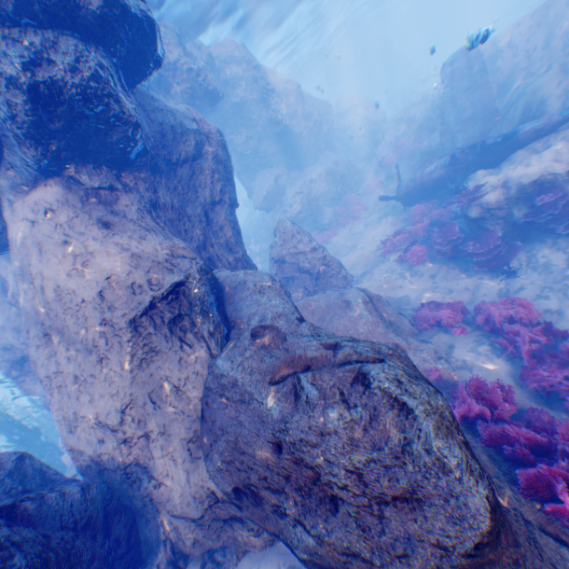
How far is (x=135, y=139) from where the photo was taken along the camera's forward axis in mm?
6573

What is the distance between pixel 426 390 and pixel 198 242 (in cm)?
660

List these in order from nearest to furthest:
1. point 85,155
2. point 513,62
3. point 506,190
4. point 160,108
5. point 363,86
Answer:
point 85,155, point 160,108, point 506,190, point 513,62, point 363,86

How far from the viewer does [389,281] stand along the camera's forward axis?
12.1 meters

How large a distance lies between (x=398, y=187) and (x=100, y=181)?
44.4 feet

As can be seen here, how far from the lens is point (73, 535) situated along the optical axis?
4144 millimetres

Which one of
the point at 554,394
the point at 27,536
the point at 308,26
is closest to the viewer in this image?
the point at 27,536

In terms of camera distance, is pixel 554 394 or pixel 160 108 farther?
pixel 160 108

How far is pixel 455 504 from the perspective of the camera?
112 inches

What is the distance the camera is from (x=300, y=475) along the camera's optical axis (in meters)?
3.79

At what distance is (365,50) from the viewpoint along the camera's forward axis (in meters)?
47.8

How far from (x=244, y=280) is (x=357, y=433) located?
465 centimetres

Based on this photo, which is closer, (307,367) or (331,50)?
(307,367)

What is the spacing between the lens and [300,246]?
12.1 metres

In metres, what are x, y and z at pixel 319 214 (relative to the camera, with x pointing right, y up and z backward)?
(2.32, 4.70, -19.84)

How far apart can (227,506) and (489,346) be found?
683 cm

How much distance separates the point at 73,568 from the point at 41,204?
19.9 ft

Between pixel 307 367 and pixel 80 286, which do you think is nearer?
pixel 307 367

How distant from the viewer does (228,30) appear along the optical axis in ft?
55.8

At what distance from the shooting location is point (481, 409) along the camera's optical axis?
5264 mm

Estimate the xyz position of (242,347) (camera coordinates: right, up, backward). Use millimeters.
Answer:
(-765, -1153, -5484)

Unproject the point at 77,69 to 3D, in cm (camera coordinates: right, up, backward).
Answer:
(-365, 380, -517)

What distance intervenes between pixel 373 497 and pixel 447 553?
73 centimetres
